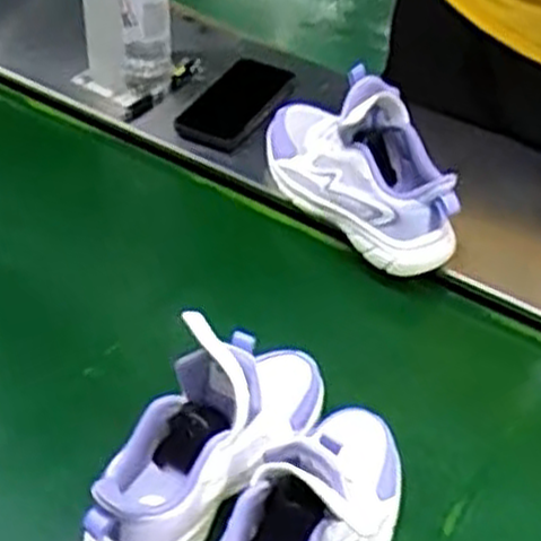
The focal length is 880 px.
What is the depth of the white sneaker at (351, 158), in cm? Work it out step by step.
Edge pixels: (297, 102), (416, 276)
Real span across the line of sight ≈ 20.5 cm
Span in the image = sqrt((416 - 297)^2 + (276 - 102)^2) = 211 px
Distance from the camera = focal length * real span / span in the image = 880 * 20.5 / 211 = 85.5 cm
